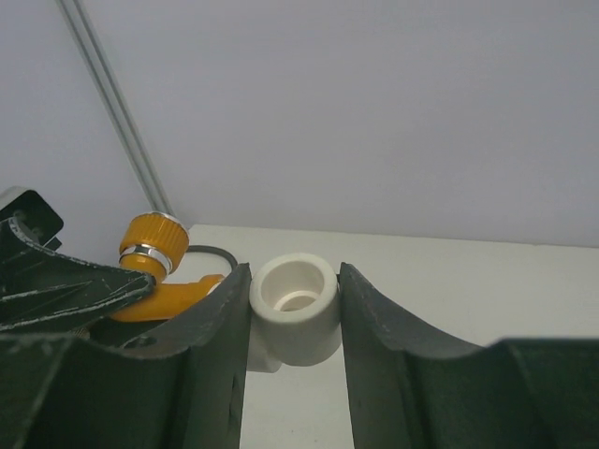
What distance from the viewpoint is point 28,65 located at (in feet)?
1.832

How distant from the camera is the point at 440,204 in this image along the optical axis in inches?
24.31

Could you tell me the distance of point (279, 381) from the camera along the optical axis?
48.0 cm

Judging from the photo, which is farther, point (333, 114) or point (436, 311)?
point (333, 114)

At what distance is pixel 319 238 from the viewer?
0.718m

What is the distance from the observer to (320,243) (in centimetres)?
70.4

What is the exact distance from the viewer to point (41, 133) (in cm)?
58.2

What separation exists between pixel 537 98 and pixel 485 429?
56.7 centimetres

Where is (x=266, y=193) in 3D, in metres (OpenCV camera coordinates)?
(-0.068, -0.072, 0.722)

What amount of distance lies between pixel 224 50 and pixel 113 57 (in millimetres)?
224

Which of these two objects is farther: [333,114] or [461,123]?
[333,114]

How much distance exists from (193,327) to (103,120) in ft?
2.398

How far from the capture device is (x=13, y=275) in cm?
18.8

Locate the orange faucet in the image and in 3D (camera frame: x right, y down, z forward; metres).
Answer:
(151,247), at (-0.086, 0.010, 0.210)

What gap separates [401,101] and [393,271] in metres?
0.270

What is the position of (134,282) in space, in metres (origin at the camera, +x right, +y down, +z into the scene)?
(-0.086, 0.028, 0.188)

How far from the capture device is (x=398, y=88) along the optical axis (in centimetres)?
53.0

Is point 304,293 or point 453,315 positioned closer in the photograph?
point 304,293
